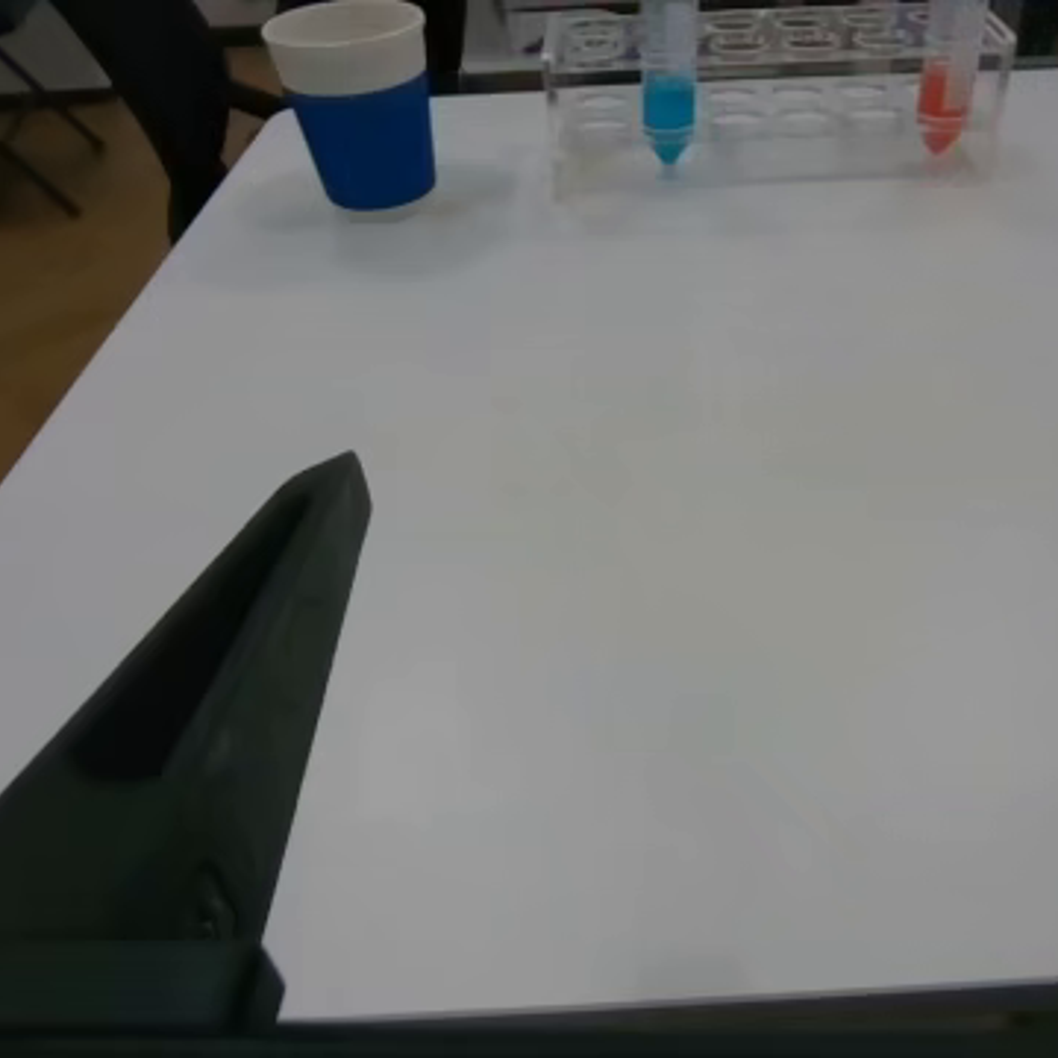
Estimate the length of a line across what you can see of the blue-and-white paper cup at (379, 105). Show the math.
Real size ≈ 6.4 cm
Endpoints: (295, 113), (427, 102)
Size in the image = sqrt((427 - 295)^2 + (113 - 102)^2) = 132 px
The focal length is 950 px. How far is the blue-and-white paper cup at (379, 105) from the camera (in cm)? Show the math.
Depth = focal length * real size / size in the image = 950 * 6.4 / 132 = 46.1 cm
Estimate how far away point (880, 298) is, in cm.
43.1
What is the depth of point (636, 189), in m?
0.52
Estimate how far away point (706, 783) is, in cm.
25.3
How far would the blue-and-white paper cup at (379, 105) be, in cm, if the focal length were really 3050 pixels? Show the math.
Depth = focal length * real size / size in the image = 3050 * 6.4 / 132 = 147.9 cm
